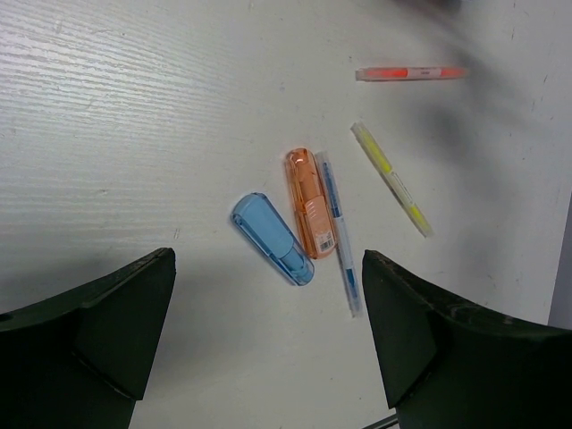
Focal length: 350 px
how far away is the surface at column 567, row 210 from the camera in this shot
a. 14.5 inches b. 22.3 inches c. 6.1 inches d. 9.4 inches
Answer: b
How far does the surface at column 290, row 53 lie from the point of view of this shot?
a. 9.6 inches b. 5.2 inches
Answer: a
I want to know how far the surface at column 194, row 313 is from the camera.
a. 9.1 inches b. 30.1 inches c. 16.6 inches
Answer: a
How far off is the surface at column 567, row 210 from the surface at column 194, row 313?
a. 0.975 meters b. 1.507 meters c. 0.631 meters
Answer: c
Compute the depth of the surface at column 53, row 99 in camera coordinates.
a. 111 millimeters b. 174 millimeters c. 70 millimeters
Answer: b
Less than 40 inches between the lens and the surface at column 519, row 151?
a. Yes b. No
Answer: a
